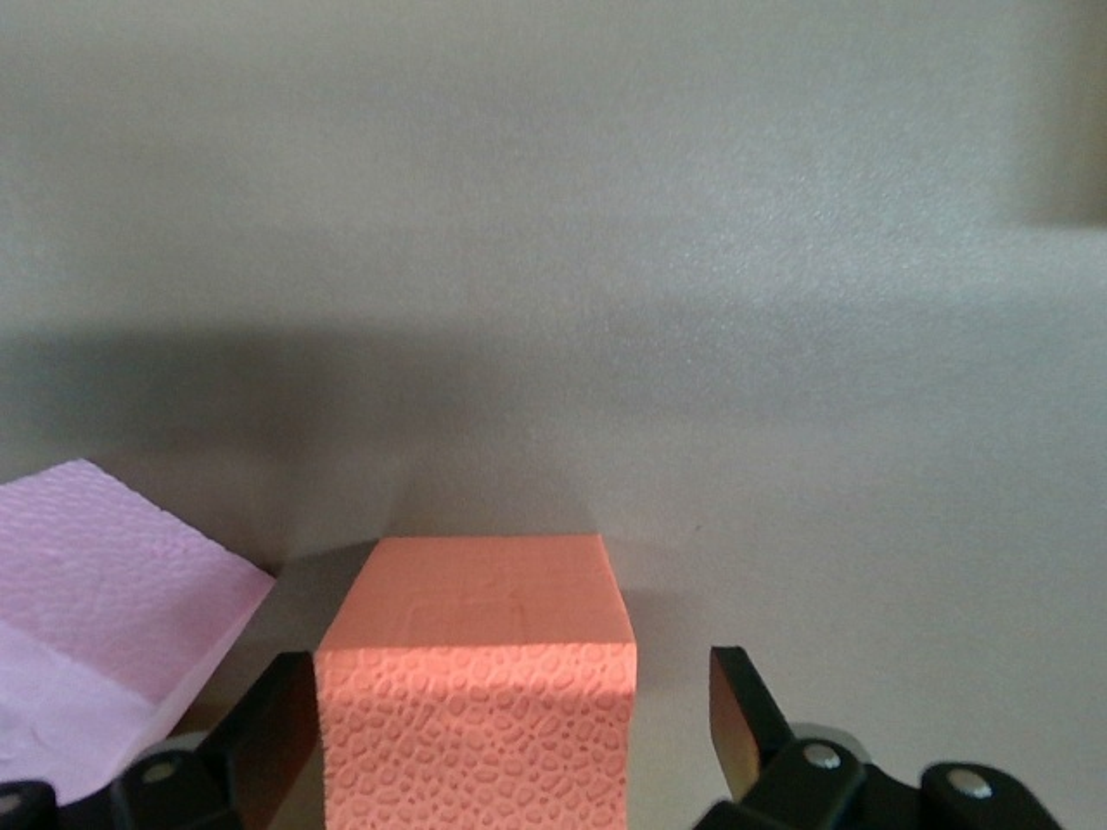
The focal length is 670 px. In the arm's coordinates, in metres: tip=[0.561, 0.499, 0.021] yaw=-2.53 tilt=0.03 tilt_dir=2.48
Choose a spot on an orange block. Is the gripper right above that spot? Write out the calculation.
Orange block: at (474, 692)
Going straight down, the gripper lands at: (513, 661)
Gap right in the image ≈ -0.005 m
Gap up in the image ≈ 0.014 m (as if seen from straight overhead; perspective puts the point's pixel below the landing spot)
Image right, in the arm's axes = (cos(yaw), sin(yaw)) = (cos(-2.53), sin(-2.53)) = (-0.819, -0.574)
Image up, in the arm's axes = (-sin(yaw), cos(yaw)) = (0.574, -0.819)
Move = gap right · image right + gap up · image up = -0.005 · (-0.819, -0.574) + 0.014 · (0.574, -0.819) = (0.012, -0.009) m
Target = tip + move = (0.561, 0.499) + (0.012, -0.009) = (0.573, 0.490) m
Length of the move = √(0.012² + (-0.009)²) = 0.015 m
Lined up (within 0.02 m)? 0.015 < 0.02, so yes
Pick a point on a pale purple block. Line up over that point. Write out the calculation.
Pale purple block: at (104, 607)
Going straight down, the gripper lands at: (513, 661)
Gap right in the image ≈ -0.082 m
Gap up in the image ≈ 0.026 m
Image right, in the arm's axes = (cos(yaw), sin(yaw)) = (cos(-2.53), sin(-2.53)) = (-0.819, -0.574)
Image up, in the arm's axes = (-sin(yaw), cos(yaw)) = (0.574, -0.819)
Move = gap right · image right + gap up · image up = -0.082 · (-0.819, -0.574) + 0.026 · (0.574, -0.819) = (0.082, 0.026) m
Target = tip + move = (0.561, 0.499) + (0.082, 0.026) = (0.643, 0.525) m
Length of the move = √(0.082² + 0.026²) = 0.086 m
Lined up already (within 0.02 m)? 0.086 ≥ 0.02, so no
